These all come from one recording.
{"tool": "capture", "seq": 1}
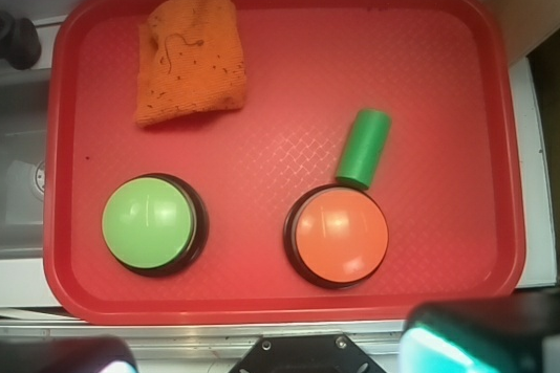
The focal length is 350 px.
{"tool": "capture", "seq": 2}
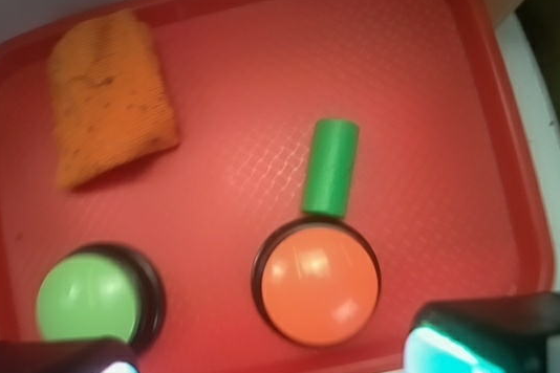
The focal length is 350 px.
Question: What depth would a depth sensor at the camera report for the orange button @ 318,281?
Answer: about 21.4 centimetres

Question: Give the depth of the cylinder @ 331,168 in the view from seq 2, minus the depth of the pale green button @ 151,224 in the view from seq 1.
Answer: -4.7 centimetres

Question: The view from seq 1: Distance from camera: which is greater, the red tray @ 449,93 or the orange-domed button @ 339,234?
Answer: the red tray

